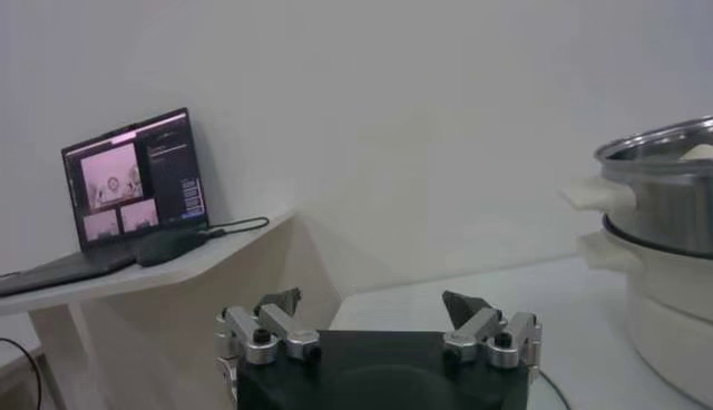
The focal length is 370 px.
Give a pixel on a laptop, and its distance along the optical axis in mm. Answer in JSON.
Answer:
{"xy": [135, 179], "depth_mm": 797}

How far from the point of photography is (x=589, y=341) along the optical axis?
0.430m

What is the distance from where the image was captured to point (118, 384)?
95.4 cm

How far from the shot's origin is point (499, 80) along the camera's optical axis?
63.5 centimetres

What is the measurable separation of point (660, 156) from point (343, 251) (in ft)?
1.733

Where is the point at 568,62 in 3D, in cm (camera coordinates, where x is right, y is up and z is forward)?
(35.2, 24.0, 60.7)

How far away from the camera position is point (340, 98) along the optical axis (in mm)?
702

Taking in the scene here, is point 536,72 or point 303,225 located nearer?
point 536,72

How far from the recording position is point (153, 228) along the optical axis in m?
0.793

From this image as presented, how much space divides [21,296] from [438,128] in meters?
0.712

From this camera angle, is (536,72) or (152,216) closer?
(536,72)

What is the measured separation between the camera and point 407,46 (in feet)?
2.160

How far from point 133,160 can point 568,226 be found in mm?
890

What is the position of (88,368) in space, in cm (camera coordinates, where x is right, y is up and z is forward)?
(-56.9, -34.0, 76.5)

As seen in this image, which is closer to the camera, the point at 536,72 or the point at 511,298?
the point at 511,298

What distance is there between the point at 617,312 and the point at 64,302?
0.731 metres

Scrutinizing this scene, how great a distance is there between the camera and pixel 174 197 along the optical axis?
777mm

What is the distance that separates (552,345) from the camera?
17.45 inches
